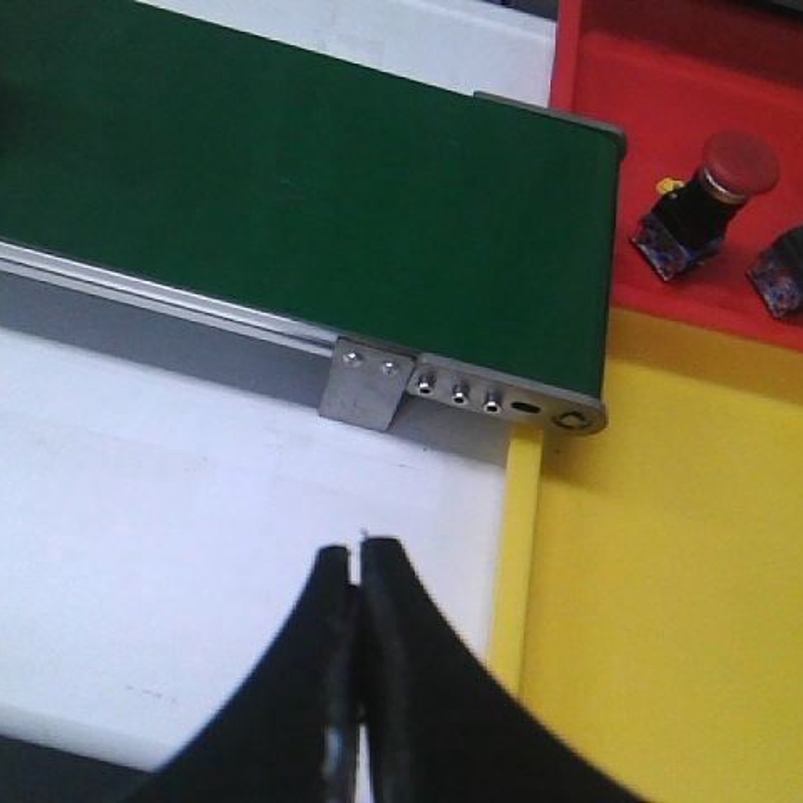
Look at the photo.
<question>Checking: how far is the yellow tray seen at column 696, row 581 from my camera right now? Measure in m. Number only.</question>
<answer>0.370</answer>
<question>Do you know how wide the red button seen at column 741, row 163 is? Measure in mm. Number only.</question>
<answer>37</answer>
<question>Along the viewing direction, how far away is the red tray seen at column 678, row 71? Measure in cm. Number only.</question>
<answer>53.9</answer>
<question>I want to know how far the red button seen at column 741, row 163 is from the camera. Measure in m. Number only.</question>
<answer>0.392</answer>
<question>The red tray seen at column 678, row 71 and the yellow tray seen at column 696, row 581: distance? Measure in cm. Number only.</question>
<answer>34.1</answer>
